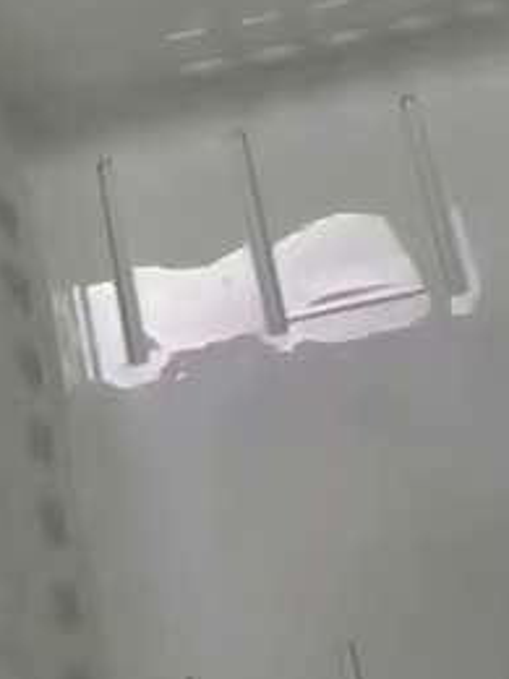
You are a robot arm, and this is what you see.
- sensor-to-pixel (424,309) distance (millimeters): 340
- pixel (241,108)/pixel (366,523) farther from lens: pixel (241,108)
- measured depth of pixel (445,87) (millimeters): 365
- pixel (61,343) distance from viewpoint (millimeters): 354
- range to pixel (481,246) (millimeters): 344
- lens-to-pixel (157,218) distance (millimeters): 364
